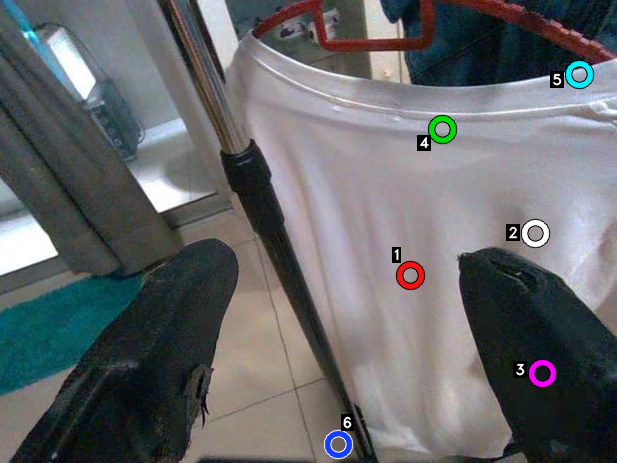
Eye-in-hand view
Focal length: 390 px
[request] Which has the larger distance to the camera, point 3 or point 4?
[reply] point 4
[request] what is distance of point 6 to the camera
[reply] ~0.799m
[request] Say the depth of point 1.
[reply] ~0.369m
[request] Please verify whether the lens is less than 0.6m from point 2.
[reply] yes
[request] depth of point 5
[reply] ~0.186m
